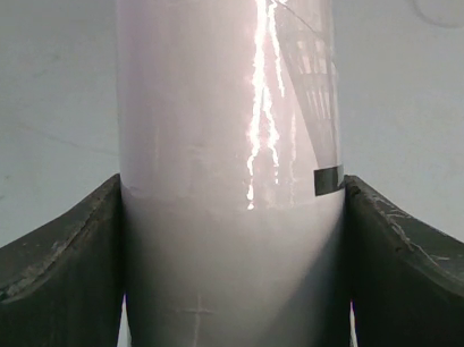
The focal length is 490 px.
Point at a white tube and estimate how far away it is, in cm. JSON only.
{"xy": [233, 194], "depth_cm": 10.8}
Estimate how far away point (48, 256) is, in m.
0.09
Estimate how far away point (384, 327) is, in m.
0.10
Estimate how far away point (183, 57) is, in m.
0.11
